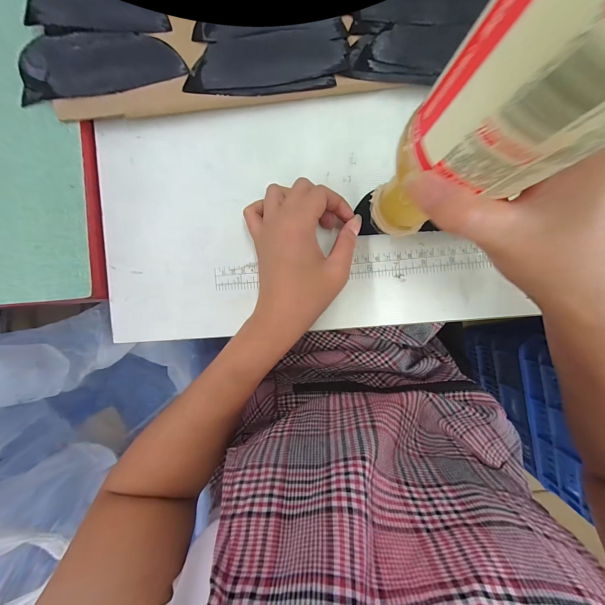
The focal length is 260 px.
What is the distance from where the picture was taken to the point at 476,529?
0.165 metres

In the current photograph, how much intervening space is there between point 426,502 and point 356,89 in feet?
1.119

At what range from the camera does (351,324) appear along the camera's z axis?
0.254 meters

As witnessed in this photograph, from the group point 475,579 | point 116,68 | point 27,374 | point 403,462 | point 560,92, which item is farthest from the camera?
point 27,374

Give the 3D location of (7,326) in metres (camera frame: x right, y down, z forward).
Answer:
(-1.071, 0.088, 0.956)

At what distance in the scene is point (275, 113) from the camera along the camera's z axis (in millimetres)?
247

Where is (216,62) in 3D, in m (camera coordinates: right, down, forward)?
(-0.078, -0.217, 0.238)

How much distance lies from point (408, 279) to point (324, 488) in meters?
0.183

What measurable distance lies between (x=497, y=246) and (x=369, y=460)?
6.23 inches

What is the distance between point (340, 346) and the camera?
33.3cm

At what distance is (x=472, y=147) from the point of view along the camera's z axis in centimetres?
10.0

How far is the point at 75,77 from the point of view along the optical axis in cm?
24.4

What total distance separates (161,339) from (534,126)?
29.8 cm

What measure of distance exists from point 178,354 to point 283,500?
1.066ft

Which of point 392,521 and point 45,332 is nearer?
point 392,521

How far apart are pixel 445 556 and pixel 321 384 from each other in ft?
0.595

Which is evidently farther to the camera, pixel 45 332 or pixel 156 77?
pixel 45 332

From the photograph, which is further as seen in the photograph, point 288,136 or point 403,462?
point 288,136

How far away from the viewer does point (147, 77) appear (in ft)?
0.803

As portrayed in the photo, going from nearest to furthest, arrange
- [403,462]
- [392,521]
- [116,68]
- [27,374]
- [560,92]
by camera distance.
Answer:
[560,92] → [392,521] → [403,462] → [116,68] → [27,374]

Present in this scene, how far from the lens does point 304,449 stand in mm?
207

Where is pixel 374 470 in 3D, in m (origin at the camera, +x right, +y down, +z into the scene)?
(0.052, 0.120, 0.189)

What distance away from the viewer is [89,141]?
257mm
